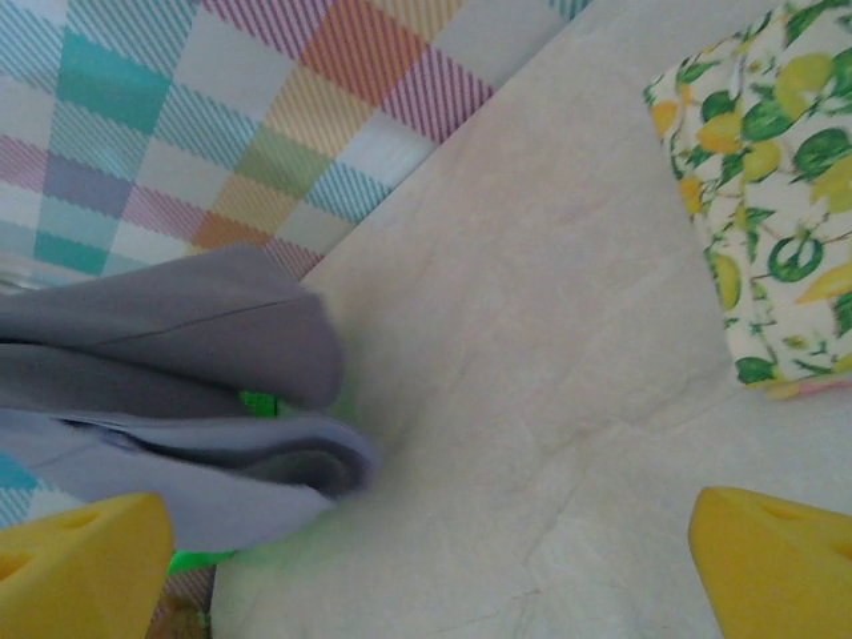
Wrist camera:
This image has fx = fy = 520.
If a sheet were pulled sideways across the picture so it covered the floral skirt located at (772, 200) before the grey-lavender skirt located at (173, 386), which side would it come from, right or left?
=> right
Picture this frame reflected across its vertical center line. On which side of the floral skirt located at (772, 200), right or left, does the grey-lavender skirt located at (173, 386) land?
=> right
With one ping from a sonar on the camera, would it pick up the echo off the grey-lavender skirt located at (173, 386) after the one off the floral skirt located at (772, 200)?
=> yes
